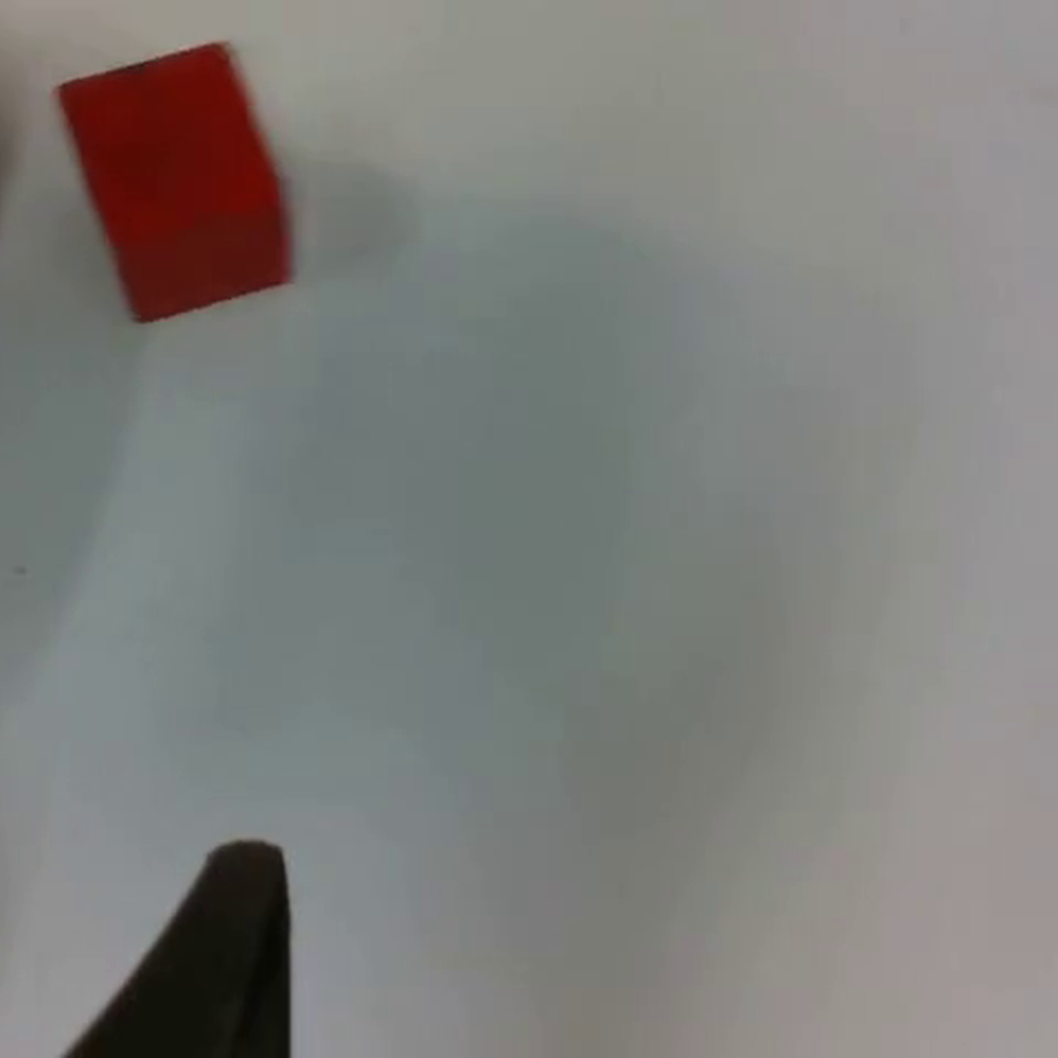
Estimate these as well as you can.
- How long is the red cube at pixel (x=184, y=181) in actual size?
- Around 6.5cm.
